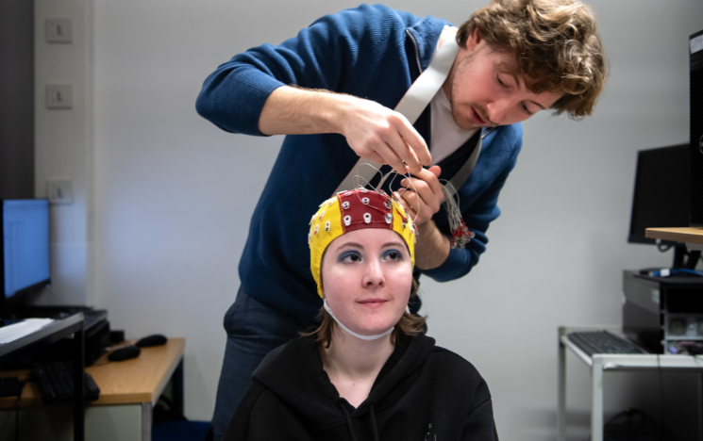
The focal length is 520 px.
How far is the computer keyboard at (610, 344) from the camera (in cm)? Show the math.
Endpoints: (567, 335), (645, 352)
True span ≈ 31.7 cm
Apparent span = sqrt((645 - 567)^2 + (352 - 335)^2) = 80 px
Distance = focal length * true span / apparent span = 520 * 31.7 / 80 = 206.1 cm
